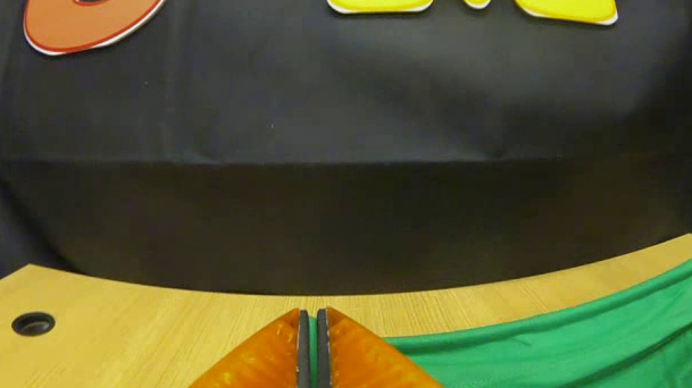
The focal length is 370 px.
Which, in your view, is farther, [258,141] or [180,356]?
[258,141]

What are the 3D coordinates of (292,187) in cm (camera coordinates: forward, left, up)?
(34.3, 5.1, 0.6)

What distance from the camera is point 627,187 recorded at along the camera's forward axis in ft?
1.147

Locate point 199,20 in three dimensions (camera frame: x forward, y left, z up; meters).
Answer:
(0.313, 0.150, 0.202)

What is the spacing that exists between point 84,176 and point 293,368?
1.233 feet

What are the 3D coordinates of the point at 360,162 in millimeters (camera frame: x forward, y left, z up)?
(334, -14, 33)

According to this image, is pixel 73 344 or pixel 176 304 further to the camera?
pixel 176 304

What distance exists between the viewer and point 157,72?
1.051 feet

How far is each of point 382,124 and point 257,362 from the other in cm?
26.9

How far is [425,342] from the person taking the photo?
254 mm

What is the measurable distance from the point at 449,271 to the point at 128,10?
1.613 feet

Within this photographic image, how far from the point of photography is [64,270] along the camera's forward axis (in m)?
0.380

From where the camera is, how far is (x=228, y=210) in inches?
13.80

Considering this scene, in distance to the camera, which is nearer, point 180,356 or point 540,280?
point 180,356

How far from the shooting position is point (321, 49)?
0.319 meters

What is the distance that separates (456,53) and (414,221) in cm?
19.0

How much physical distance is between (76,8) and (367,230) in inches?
18.33

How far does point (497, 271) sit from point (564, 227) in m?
0.097

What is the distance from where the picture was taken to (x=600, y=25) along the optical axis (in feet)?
0.946

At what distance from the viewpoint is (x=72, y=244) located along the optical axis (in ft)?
1.196

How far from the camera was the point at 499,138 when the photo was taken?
32.4 cm
